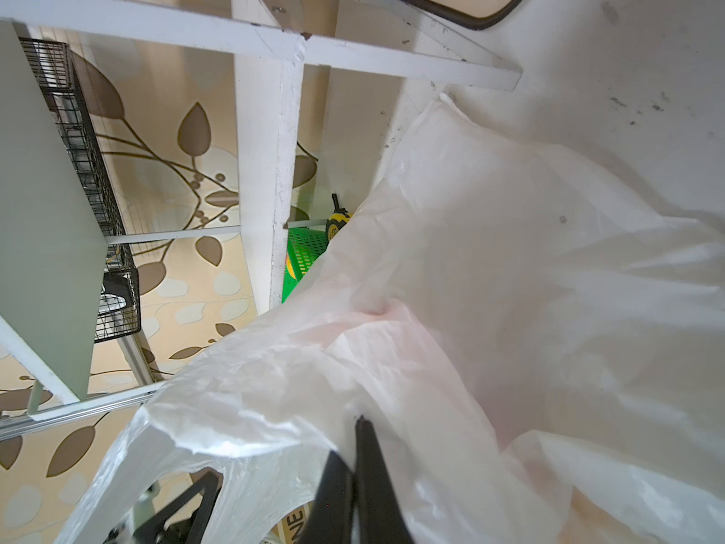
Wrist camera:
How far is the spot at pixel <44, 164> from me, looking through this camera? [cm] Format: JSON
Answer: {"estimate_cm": 25.0}
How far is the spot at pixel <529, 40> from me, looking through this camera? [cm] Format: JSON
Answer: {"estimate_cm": 19.5}
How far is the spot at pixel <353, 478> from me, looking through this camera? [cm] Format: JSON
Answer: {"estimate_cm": 7.1}
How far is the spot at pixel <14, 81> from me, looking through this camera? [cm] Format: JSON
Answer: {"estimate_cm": 22.1}
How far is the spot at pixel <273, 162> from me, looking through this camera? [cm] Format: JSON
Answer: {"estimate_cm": 18.9}
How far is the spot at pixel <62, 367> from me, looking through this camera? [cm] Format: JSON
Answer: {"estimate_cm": 24.0}
